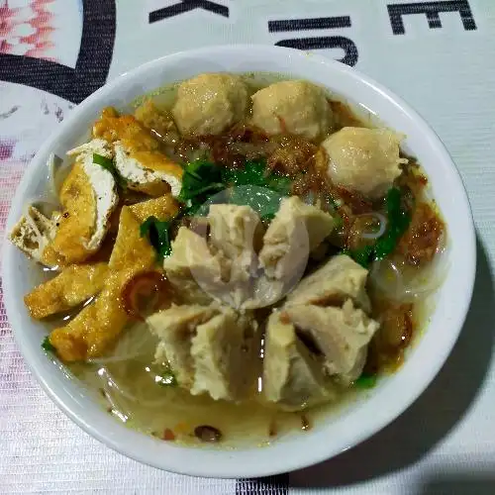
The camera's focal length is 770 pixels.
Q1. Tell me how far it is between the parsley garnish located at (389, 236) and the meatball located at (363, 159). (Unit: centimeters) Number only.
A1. 3.2

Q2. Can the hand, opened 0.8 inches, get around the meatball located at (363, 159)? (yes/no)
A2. No

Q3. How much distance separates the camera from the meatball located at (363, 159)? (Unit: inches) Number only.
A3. 12.0

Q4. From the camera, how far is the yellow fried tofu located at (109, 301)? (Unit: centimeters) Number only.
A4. 29.0

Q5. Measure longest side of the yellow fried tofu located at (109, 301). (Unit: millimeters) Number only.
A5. 58

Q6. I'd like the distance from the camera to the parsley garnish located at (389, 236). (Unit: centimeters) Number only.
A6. 30.7

